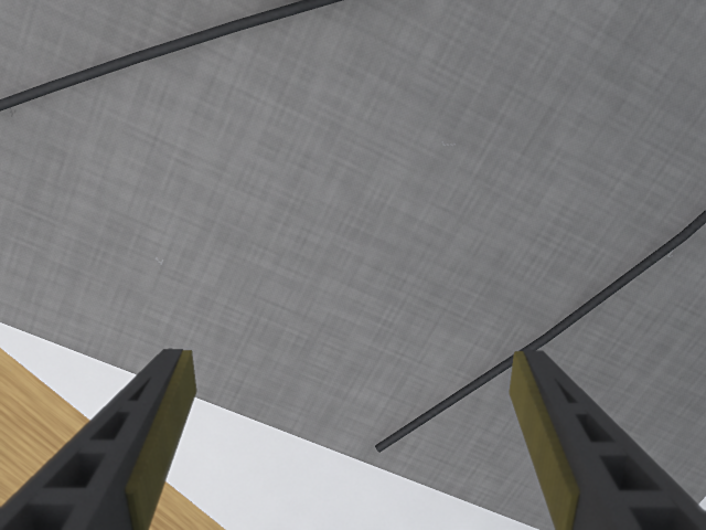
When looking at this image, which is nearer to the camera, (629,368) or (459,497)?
(629,368)

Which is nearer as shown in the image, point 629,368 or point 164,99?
point 164,99

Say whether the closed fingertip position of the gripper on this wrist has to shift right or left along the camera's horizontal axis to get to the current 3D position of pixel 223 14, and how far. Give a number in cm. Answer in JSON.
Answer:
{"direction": "left", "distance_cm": 4.3}

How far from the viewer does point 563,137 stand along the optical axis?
242mm

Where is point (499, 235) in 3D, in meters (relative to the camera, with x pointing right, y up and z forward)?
(0.056, 0.011, 0.257)

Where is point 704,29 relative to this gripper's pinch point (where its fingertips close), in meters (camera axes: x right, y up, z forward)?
(0.119, 0.099, 0.109)

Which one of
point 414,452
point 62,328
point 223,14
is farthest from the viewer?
point 414,452

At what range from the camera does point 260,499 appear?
31.0cm

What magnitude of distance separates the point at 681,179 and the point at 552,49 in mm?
71

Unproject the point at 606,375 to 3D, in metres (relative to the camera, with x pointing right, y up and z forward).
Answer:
(0.107, -0.047, 0.283)

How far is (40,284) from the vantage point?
263 millimetres

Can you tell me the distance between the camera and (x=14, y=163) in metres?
0.243

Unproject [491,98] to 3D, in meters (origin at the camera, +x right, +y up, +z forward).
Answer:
(0.049, 0.058, 0.236)

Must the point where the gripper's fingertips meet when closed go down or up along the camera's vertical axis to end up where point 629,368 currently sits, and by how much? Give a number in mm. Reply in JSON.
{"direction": "down", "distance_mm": 25}

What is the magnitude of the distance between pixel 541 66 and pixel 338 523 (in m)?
0.221

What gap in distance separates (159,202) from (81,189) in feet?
0.094

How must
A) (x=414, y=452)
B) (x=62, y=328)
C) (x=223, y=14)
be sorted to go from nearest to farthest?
(x=223, y=14) → (x=62, y=328) → (x=414, y=452)

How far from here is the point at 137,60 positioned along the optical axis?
226mm

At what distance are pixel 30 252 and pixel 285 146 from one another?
0.352 feet

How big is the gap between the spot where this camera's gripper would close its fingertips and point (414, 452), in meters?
0.192

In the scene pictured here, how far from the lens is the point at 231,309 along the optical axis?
0.880 ft

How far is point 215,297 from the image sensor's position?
266mm

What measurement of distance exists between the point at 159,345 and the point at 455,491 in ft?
0.487

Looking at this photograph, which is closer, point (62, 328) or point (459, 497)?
point (62, 328)

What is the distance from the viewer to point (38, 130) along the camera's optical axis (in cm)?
23.9

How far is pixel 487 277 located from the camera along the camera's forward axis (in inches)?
10.40

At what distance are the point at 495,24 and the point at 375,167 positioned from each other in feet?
0.208
